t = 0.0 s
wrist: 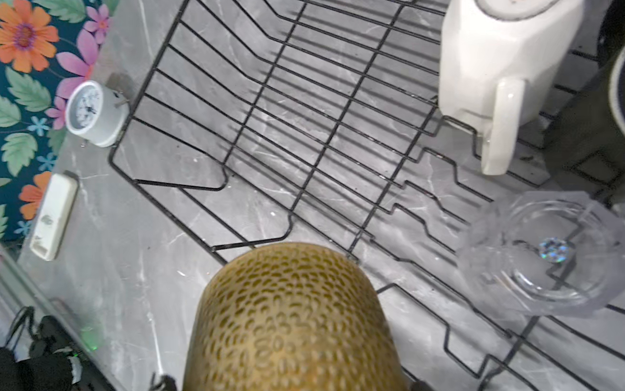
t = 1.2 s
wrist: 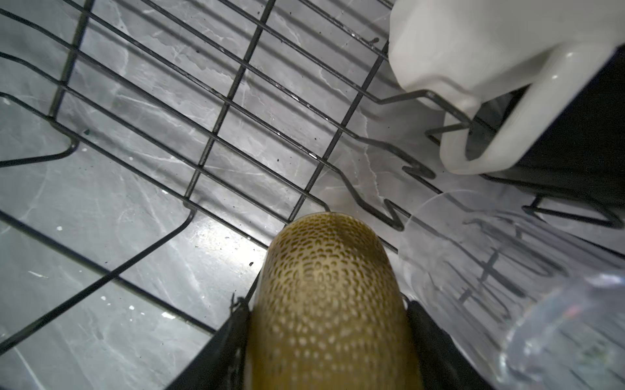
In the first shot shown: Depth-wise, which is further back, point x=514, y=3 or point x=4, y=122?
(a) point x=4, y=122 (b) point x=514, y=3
a
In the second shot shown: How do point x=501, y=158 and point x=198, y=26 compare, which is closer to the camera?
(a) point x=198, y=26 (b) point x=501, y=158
b
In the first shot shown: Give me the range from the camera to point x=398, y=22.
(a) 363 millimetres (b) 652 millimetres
a
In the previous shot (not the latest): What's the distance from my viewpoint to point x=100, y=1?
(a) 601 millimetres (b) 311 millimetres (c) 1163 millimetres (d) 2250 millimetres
a
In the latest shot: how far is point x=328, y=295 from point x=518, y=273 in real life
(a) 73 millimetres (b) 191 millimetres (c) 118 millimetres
a
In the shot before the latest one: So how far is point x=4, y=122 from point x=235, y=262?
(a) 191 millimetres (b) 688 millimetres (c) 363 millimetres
b
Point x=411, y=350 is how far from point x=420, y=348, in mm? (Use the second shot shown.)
7 millimetres.
